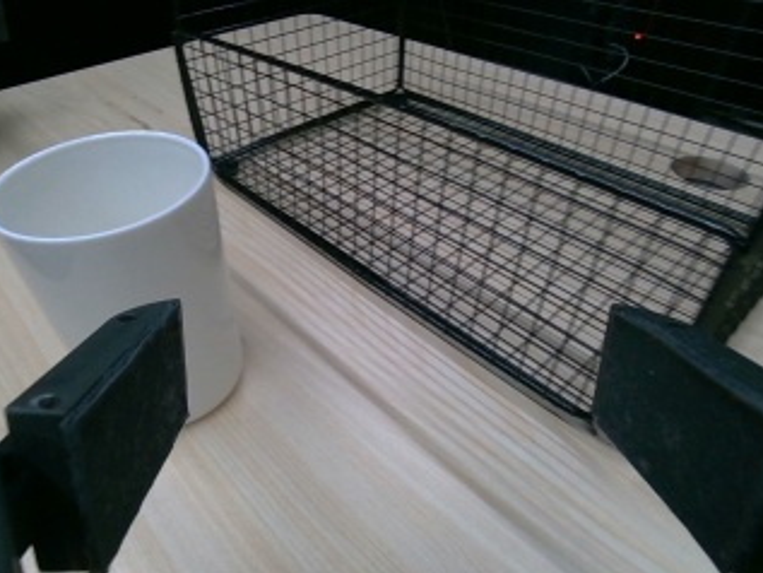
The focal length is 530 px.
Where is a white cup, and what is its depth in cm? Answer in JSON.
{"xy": [99, 213], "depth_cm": 21.0}
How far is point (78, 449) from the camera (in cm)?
6.0
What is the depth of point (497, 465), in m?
0.204
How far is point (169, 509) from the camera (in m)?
0.193
